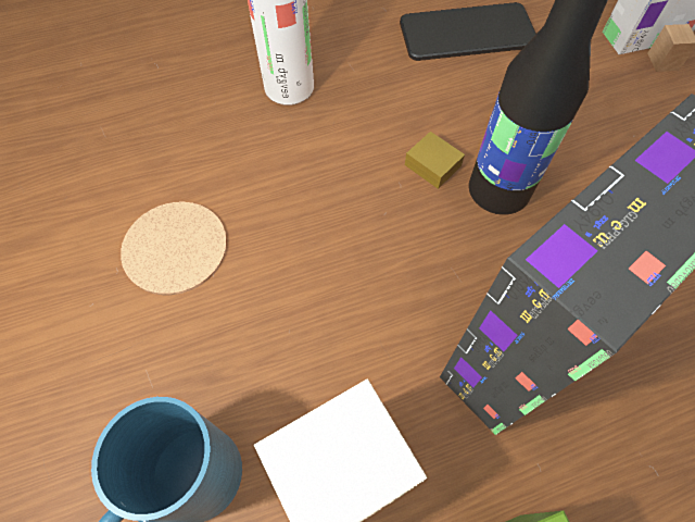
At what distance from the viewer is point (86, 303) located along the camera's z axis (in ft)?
1.493

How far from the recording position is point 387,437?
1.014 feet

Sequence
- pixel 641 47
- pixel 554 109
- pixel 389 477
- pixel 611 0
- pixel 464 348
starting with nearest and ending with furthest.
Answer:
pixel 389 477 → pixel 464 348 → pixel 554 109 → pixel 641 47 → pixel 611 0

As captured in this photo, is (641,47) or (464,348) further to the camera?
(641,47)

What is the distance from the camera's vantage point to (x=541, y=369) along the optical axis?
28.0cm

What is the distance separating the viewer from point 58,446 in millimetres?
401

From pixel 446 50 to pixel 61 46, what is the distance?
1.437 ft

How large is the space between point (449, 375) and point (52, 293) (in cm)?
34.6

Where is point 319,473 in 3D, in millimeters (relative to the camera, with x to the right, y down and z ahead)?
(-16, 121, 300)

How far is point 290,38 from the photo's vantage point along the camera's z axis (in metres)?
0.482

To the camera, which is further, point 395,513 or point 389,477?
point 395,513

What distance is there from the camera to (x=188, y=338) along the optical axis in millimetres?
440

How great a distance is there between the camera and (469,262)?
1.547 ft

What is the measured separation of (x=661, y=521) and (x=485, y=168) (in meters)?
0.297

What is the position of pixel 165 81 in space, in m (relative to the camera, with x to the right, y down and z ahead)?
(-0.199, -0.197, 0.576)

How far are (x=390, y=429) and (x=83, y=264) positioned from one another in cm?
32.3

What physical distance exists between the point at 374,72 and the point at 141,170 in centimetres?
26.8

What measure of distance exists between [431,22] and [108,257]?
0.433 m

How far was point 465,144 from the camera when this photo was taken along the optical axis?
53.3cm

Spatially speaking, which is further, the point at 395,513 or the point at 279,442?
the point at 395,513

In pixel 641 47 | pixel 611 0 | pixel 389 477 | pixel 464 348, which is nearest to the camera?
pixel 389 477

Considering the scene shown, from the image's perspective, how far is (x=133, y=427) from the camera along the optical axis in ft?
1.091

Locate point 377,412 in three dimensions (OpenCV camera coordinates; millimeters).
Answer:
(18, 91, 316)
